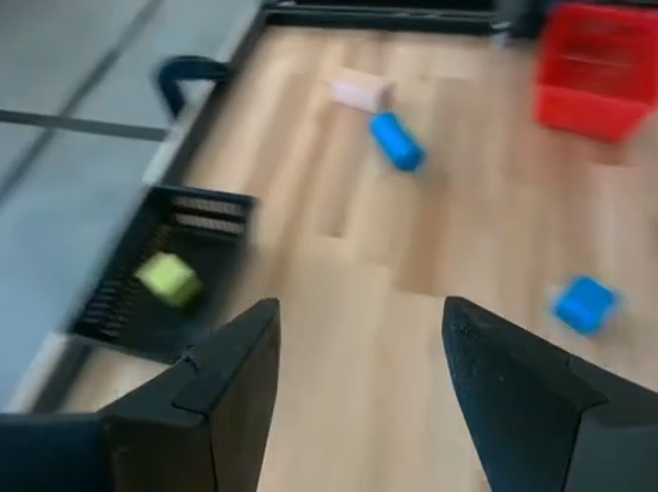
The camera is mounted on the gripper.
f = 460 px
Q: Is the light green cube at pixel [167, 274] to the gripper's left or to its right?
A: Left, judging by the image.
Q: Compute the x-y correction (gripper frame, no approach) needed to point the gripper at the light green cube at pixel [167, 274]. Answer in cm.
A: Go 14.7 cm left and 10.6 cm down.
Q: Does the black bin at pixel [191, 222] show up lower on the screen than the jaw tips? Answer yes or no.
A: No.
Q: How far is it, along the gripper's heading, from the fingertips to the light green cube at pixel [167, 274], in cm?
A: 26.4 cm along the approach axis.
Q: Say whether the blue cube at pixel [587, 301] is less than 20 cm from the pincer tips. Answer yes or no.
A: no
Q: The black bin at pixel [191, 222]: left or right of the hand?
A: Left, that's it.
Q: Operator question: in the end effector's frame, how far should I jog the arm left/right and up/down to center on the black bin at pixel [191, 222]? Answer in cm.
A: It's 14.2 cm left and 7.9 cm down in the gripper's frame.
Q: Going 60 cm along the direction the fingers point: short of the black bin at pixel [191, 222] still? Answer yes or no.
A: no
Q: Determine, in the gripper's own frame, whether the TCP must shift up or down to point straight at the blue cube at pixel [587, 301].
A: You'd move down.
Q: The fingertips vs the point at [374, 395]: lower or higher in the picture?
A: In the picture, the fingertips appear higher than the point at [374, 395].
